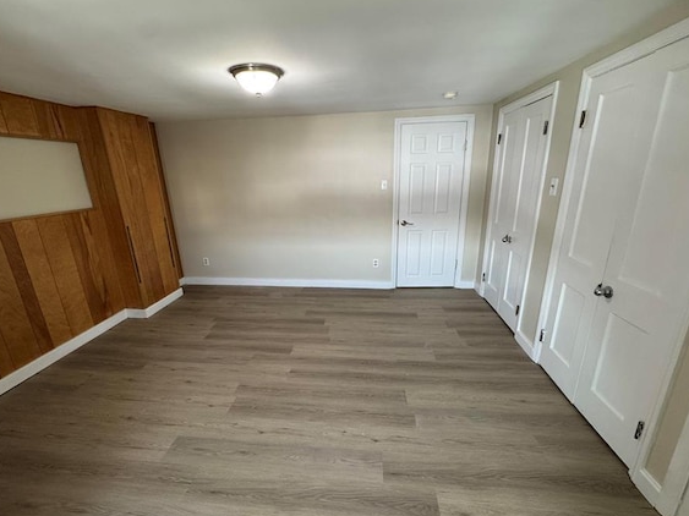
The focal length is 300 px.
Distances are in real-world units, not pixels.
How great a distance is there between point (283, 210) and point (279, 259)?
69 cm

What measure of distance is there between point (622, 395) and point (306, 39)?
98.9 inches

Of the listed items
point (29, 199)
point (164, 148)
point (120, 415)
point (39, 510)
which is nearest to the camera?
point (39, 510)

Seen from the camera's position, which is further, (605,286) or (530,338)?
(530,338)

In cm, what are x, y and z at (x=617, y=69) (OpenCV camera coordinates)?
(147, -102, 174)

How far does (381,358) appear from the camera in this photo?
2.60m

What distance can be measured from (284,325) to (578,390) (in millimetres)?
2477

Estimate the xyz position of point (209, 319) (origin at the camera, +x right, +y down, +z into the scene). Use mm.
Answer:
(-1529, 704, 3352)

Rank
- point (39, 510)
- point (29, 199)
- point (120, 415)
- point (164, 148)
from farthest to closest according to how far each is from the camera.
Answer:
point (164, 148)
point (29, 199)
point (120, 415)
point (39, 510)

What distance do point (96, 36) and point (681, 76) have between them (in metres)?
2.65

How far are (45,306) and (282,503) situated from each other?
8.60 ft

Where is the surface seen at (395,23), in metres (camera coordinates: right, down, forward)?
(0.23, -1.09, 1.47)

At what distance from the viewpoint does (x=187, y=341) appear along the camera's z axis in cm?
290

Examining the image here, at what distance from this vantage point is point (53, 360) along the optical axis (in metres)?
2.56

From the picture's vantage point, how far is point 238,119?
373 cm

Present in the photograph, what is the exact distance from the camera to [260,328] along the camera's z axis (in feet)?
10.4

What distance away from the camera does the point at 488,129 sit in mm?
3560

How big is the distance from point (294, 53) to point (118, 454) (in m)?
2.54

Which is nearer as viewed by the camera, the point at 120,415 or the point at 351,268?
the point at 120,415

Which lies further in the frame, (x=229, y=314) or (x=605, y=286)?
(x=229, y=314)

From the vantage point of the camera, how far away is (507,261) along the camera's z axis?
3133 mm

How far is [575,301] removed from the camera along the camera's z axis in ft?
6.77

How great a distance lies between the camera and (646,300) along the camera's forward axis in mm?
1506
